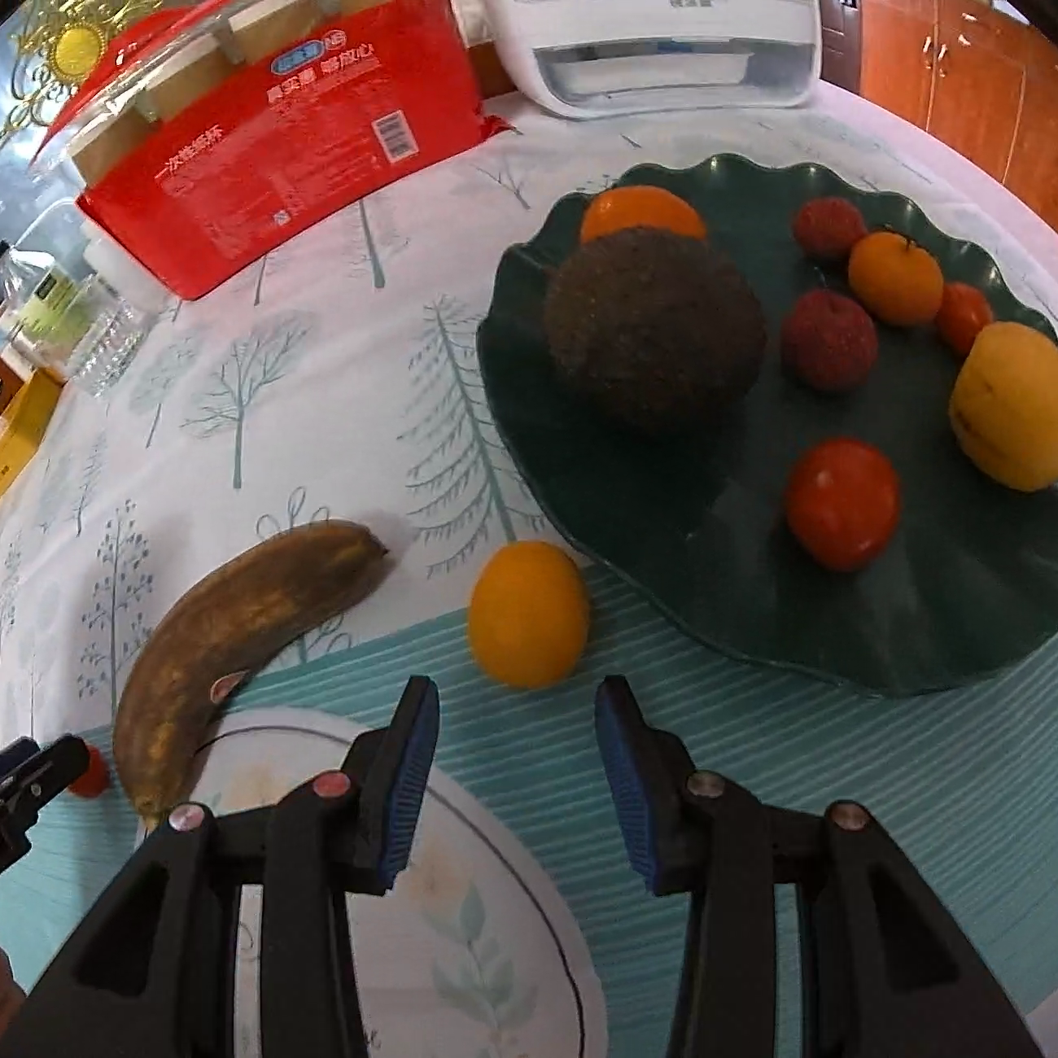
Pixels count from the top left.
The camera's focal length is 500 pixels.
What is the distance between the dark green plate at pixel (887,630) and the small orange fruit at pixel (896,277), measured point to point in inches?
=> Approximately 4.9in.
Which of the dark green plate and the brown banana is the camera farther from?
=> The brown banana.
What does the smooth orange fruit at pixel (530,611) measure across in inches?
=> Approximately 1.1in.
Estimate how far from the lens the smooth orange fruit at pixel (530,611) is. I need it in inches.
=> Approximately 4.4in.
